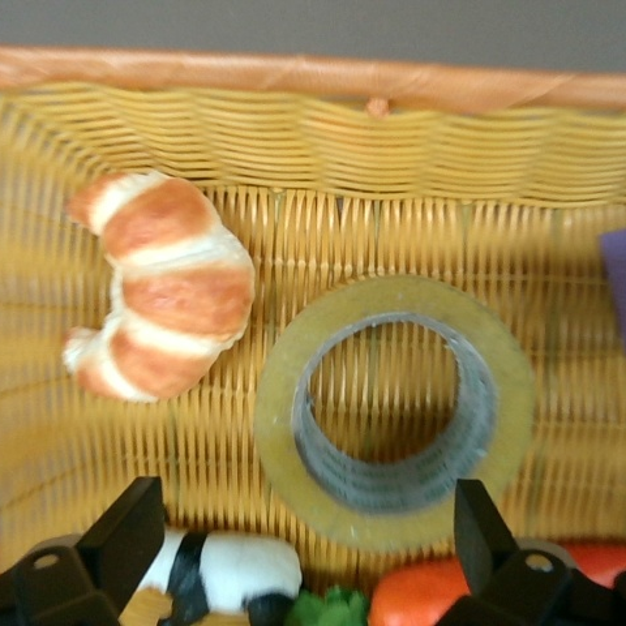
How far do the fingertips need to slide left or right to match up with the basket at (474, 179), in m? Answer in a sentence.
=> To line the gripper up with the basket at (474, 179), it needs to move 0.068 m to the right.
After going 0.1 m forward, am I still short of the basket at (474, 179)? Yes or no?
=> No
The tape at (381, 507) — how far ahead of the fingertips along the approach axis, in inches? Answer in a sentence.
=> The forward offset of the tape at (381, 507) from the gripper's fingertips along the gripper's pointing direction is 1.7 in.
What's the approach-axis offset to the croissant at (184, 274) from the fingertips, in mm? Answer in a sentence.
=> Along the tool axis, the croissant at (184, 274) sits beyond the tool tip by 37 mm.
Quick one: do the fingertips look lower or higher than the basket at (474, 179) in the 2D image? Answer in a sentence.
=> The fingertips are lower in the 2D image.
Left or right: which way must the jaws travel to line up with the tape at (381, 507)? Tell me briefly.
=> The tape at (381, 507) is positioned to the gripper's right.
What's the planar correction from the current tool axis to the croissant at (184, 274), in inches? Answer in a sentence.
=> It's 2.0 in to the left and 3.0 in up in the gripper's frame.
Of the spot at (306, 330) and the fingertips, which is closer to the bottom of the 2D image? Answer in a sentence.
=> The fingertips are nearer the bottom of the 2D image than the spot at (306, 330).
